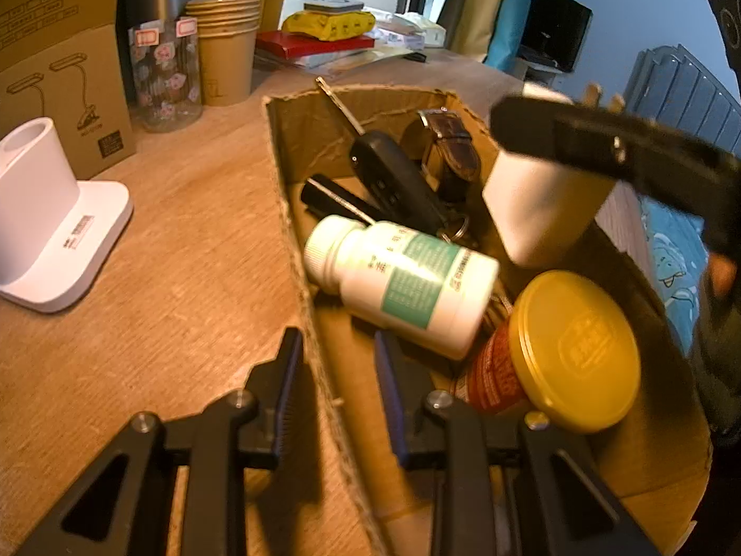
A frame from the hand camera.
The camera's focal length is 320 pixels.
If the gold-lidded jar were picked up and set down at the car key, it would have traveled across the image to the left.
Looking at the image, the car key is positioned relative to the gold-lidded jar in this vertical direction: up.
To place the gold-lidded jar at the white pill bottle, the robot would have to move it horizontally to the left in the image.
The gold-lidded jar lies, in relation to the watch, on the right side of it in the image.
the on-screen vertical direction for getting the watch to the gold-lidded jar is down
toward the gold-lidded jar, the camera-relative depth direction for the car key: closer
Relative to the gold-lidded jar, the white pill bottle in camera depth is farther.
the depth move for the gold-lidded jar to reach the watch, relative to the camera, is farther
